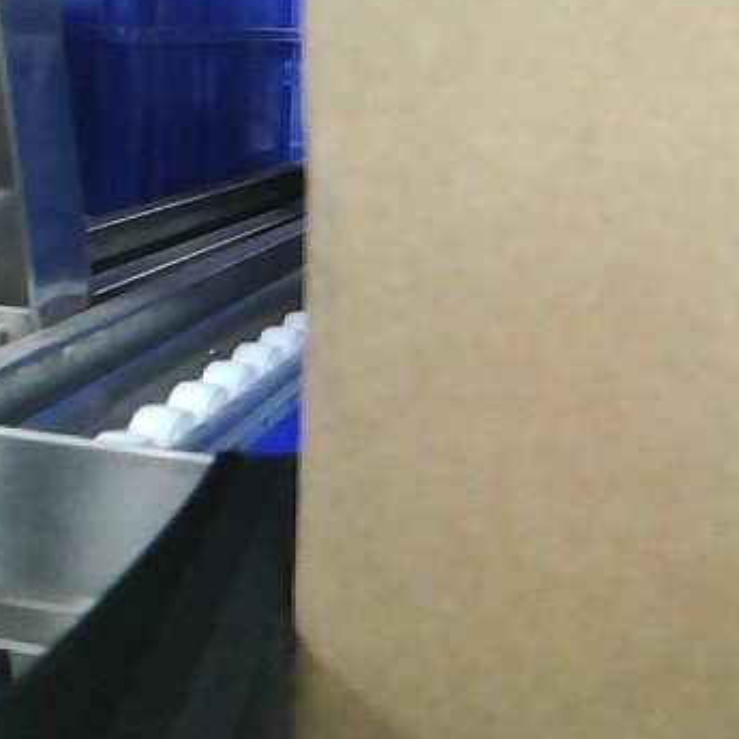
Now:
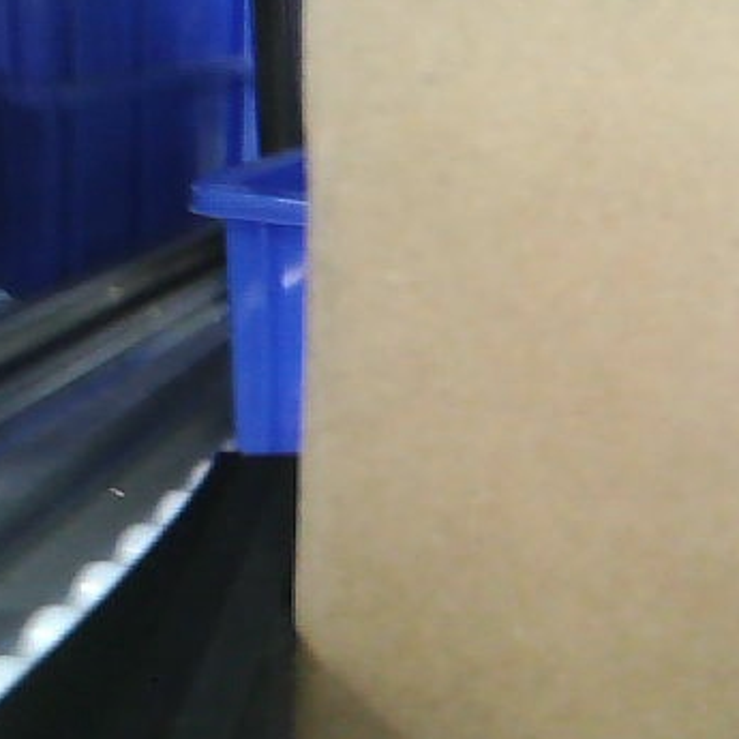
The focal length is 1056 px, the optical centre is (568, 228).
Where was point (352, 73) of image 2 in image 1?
moved
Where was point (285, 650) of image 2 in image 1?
on the gripper
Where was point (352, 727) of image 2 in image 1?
moved
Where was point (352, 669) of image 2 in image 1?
moved
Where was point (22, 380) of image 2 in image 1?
[118, 260]
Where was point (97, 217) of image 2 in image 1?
[170, 150]
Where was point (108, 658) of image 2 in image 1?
on the gripper
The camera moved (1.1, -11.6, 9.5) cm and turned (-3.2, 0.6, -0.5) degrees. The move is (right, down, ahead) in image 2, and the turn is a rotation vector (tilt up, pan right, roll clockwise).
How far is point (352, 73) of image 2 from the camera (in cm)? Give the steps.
Same point in image 1: it moved, so can't triangulate
Depth ≈ 8.2 cm
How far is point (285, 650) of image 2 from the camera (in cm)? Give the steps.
Same point in image 1: it moves with the camera, so can't triangulate
Depth ≈ 8.6 cm
